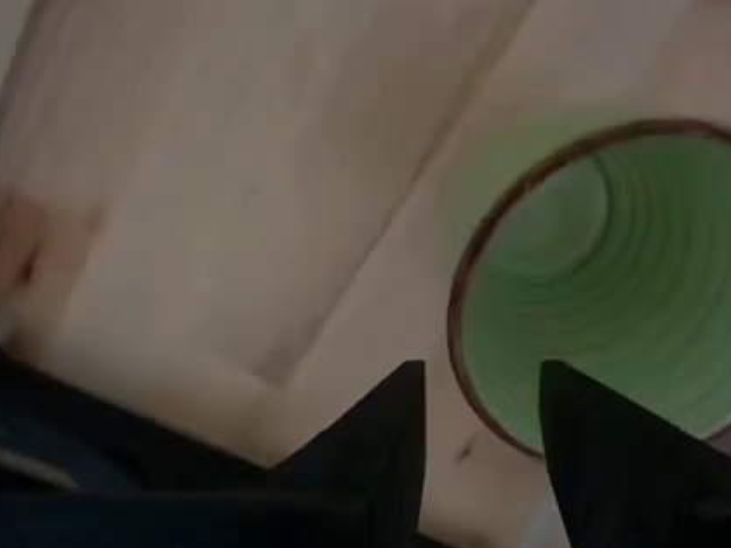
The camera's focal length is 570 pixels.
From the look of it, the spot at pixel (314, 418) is twenty-seven centimetres from the camera.
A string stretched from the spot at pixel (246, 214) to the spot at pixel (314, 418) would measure ten centimetres.
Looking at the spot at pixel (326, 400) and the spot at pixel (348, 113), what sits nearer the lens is the spot at pixel (348, 113).
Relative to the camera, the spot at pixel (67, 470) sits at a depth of twenty-five centimetres.
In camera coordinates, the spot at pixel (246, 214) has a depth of twenty-three centimetres.
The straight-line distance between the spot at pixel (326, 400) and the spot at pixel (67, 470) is eleven centimetres.
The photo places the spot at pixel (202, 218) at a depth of twenty-three centimetres.
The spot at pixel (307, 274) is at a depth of twenty-four centimetres.
